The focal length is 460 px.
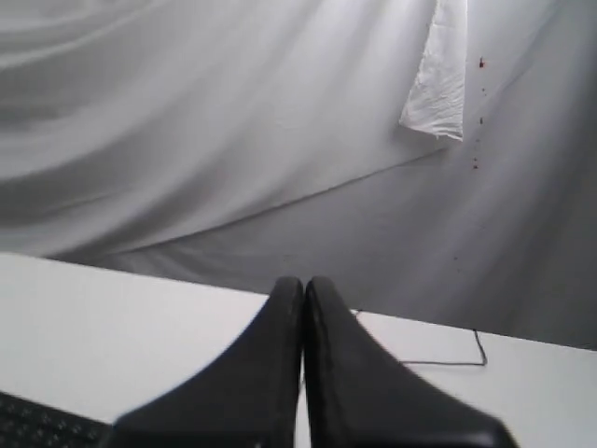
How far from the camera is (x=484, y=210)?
46.21 inches

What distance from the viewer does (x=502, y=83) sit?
107.3 centimetres

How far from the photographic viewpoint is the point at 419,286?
4.196ft

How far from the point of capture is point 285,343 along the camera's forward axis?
83mm

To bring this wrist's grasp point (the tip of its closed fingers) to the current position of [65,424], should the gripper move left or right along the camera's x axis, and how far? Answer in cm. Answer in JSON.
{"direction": "left", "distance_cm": 23.5}

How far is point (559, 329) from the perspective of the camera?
48.09 inches

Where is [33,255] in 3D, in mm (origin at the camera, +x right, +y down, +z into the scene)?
(-887, 169, 1555)

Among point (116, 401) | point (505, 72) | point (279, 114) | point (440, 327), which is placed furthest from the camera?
point (279, 114)

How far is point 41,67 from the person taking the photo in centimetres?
132.2

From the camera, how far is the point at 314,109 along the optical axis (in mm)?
1188

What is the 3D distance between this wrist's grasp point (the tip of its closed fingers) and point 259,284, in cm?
130.4

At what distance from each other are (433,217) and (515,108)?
0.324 metres

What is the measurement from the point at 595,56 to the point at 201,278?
3.896 feet

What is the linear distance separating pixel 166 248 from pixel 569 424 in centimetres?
117.1

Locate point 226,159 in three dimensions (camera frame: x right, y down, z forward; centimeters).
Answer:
(-20.1, -12.9, 129.1)

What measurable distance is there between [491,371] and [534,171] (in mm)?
670

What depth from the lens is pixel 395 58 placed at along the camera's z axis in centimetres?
110.4

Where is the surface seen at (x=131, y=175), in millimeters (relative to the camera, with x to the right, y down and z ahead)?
(-497, -86, 1376)

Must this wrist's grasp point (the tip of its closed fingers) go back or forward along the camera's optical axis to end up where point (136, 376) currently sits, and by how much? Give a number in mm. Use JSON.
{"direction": "forward", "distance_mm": 461}

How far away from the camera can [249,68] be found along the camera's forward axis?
3.913 feet

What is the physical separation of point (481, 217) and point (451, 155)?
18.0 centimetres

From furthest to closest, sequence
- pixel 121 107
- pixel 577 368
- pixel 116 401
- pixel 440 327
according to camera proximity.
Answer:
pixel 121 107 → pixel 440 327 → pixel 577 368 → pixel 116 401

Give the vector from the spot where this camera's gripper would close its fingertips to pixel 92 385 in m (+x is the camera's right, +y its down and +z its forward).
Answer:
(-0.250, 0.185, 0.441)

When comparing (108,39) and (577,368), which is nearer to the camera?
(577,368)

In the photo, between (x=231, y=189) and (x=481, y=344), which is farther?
(x=231, y=189)

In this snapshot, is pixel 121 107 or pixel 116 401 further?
pixel 121 107

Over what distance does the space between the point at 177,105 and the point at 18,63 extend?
493 mm
